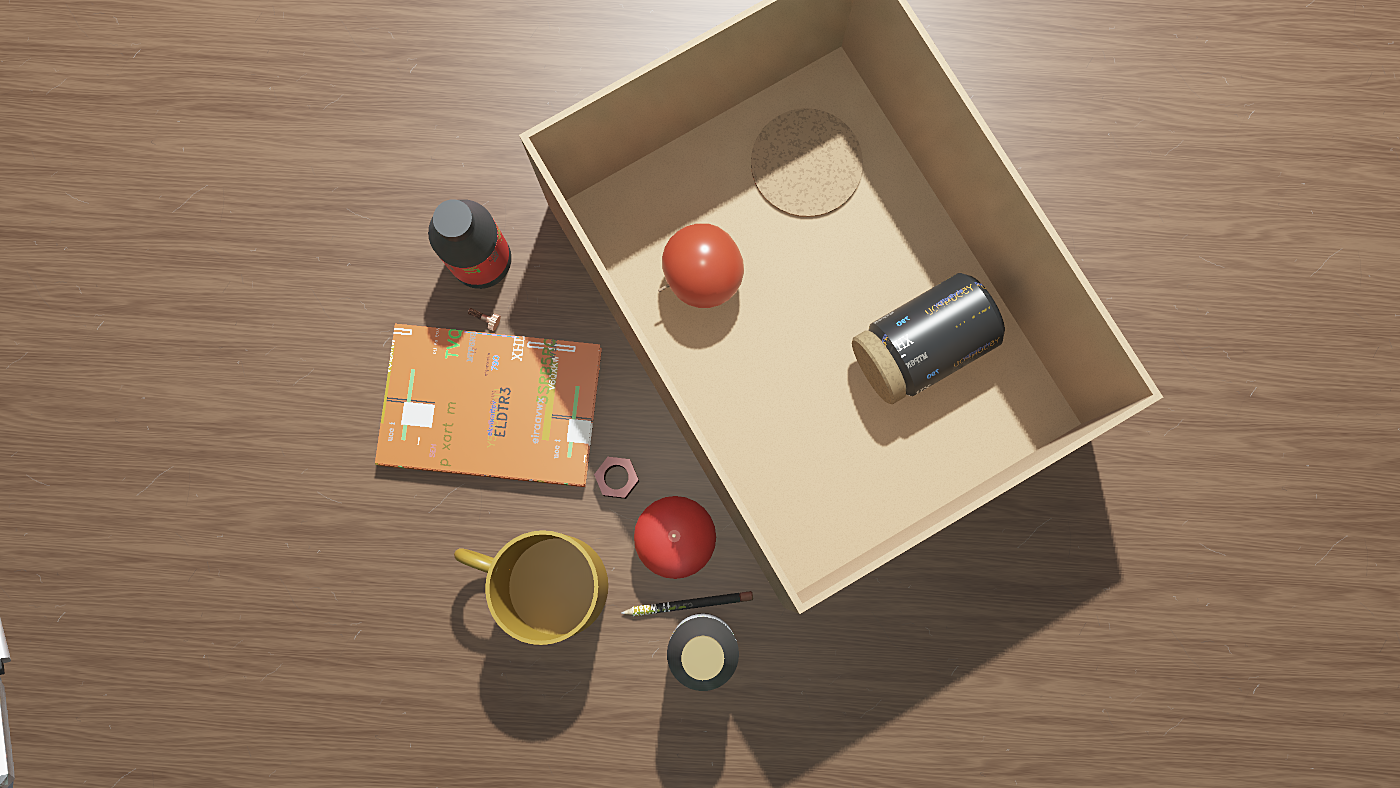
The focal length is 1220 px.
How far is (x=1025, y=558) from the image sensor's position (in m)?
1.015

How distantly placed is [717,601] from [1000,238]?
37.2 cm

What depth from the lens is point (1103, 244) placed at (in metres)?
1.054

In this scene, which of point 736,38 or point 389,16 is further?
point 389,16

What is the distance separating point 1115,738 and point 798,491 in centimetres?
32.5

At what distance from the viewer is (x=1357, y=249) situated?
105.3 centimetres

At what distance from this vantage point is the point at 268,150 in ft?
3.508

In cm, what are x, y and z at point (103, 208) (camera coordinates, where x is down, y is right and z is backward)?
(-16.2, -52.0, -106.2)

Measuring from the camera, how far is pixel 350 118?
1073 mm

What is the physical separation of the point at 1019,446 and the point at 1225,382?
0.186 metres

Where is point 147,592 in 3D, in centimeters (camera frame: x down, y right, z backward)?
(16.5, -45.9, -101.3)

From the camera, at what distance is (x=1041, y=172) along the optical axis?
106.4 cm

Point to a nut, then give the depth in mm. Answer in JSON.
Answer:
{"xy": [606, 468], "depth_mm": 1010}

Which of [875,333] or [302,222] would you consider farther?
[302,222]

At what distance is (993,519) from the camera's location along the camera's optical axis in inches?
40.14

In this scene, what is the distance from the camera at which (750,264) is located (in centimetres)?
105.0

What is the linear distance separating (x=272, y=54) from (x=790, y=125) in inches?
18.26
